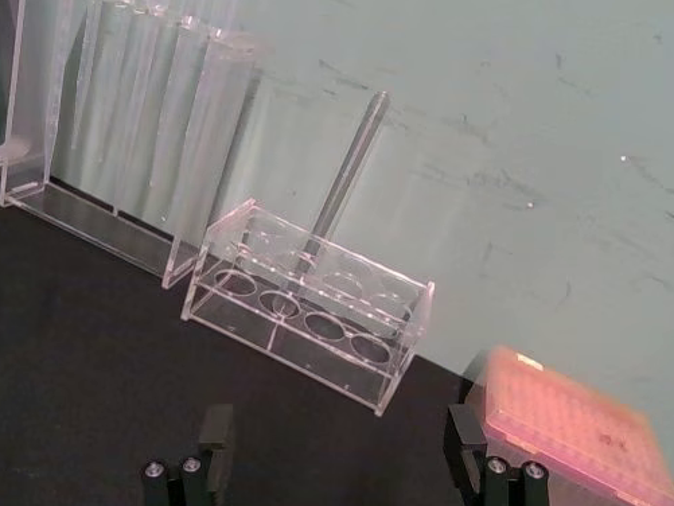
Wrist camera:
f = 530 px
### Ranking the spot at pixel <225, 303> and the spot at pixel <591, 81> by distance from the camera, which comes out farther? Answer in JSON.
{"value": "spot at pixel <225, 303>"}

### what is distance of the spot at pixel <359, 439> to the camera
(in inches) Answer in JSON.
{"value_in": 13.3}

### What depth does the camera see the spot at pixel <215, 18> at? (in inches) Answer in JSON.
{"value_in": 13.3}

### For the log: distance between the spot at pixel <378, 20> and the spot at pixel <225, 303>? (in inches) Answer in JSON.
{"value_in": 8.9}

### Is the spot at pixel <378, 20> further back in the scene than the spot at pixel <466, 335>? Answer in JSON.
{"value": false}

